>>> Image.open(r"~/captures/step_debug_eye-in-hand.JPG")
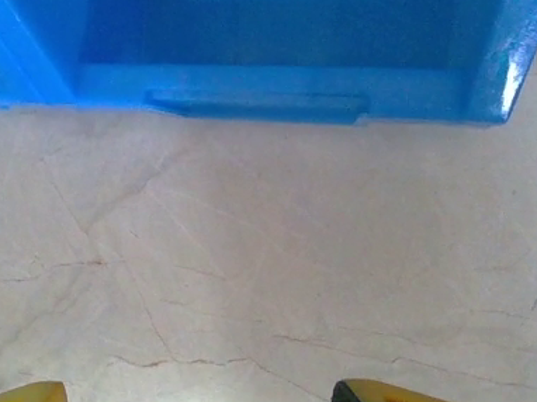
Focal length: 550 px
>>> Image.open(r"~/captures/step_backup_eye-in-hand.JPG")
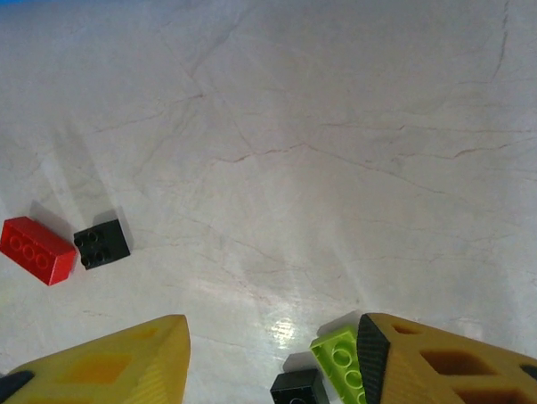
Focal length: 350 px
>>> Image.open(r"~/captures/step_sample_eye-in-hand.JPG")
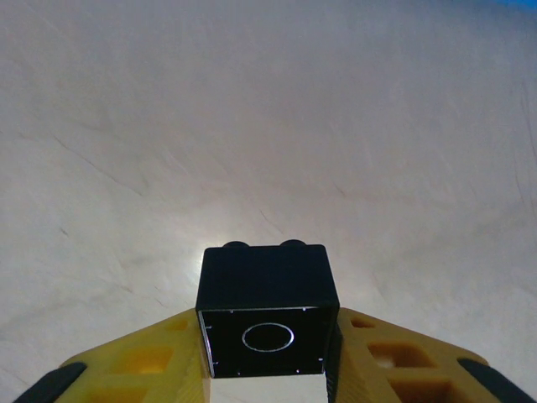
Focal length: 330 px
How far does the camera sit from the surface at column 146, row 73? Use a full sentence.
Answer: The range from the camera to the surface at column 146, row 73 is 17.0 centimetres.
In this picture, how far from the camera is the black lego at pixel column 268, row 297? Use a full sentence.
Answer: The black lego at pixel column 268, row 297 has a depth from the camera of 7.8 centimetres.
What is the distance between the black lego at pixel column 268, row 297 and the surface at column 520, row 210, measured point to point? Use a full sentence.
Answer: The segment joining the black lego at pixel column 268, row 297 and the surface at column 520, row 210 has a length of 15.3 centimetres.
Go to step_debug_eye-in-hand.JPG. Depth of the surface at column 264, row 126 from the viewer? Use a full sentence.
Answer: The depth of the surface at column 264, row 126 is 23.7 centimetres.
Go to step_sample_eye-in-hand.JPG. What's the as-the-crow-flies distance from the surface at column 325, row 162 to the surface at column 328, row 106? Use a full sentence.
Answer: The surface at column 325, row 162 and the surface at column 328, row 106 sit about 2.7 centimetres from each other.
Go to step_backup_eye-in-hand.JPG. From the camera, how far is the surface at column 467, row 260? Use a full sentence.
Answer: Along the camera's viewing axis, the surface at column 467, row 260 is 20.8 centimetres out.
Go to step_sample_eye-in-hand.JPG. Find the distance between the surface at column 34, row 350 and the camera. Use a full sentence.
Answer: Relative to the camera, the surface at column 34, row 350 sits at a depth of 24.2 centimetres.
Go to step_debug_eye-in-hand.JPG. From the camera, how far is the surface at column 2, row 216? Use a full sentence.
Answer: From the lens, the surface at column 2, row 216 is about 26.4 centimetres away.
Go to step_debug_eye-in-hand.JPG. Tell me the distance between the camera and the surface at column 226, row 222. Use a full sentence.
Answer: The scene depth at the surface at column 226, row 222 is 24.2 centimetres.
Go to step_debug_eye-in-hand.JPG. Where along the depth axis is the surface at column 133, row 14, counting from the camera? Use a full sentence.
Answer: Measured from the camera, the surface at column 133, row 14 is 23.1 centimetres away.
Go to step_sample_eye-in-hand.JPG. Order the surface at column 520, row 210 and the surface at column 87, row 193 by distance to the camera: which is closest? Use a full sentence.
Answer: Weighing the surface at column 520, row 210 against the surface at column 87, row 193 for camera distance, the nearer is the surface at column 520, row 210.
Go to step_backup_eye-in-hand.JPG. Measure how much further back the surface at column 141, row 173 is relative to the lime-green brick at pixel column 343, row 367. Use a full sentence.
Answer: The additional distance from the camera to the surface at column 141, row 173, beyond the lime-green brick at pixel column 343, row 367, is 4.5 centimetres.
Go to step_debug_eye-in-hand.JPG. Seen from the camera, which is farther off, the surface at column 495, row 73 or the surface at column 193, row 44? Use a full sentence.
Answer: Ranking the surface at column 495, row 73 and the surface at column 193, row 44 by depth, the farther comes out as the surface at column 193, row 44.
